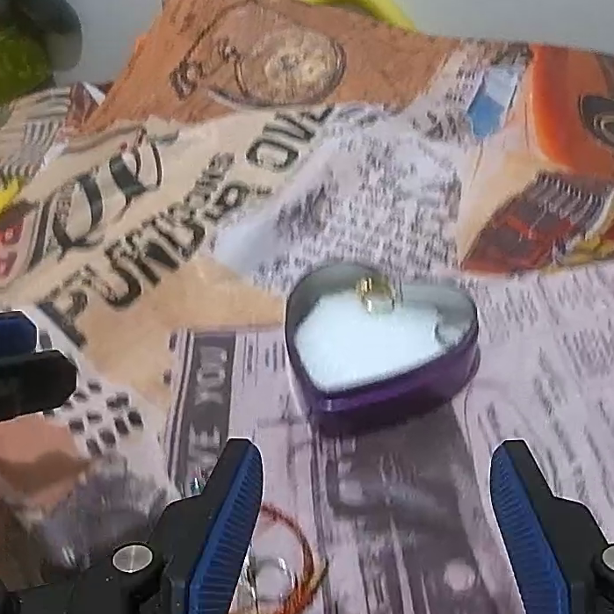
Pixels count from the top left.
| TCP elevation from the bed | 8.4 cm. |
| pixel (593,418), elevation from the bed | 0.0 cm. |
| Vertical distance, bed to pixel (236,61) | 2.6 cm. |
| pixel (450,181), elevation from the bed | 1.8 cm. |
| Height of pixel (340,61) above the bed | 2.0 cm. |
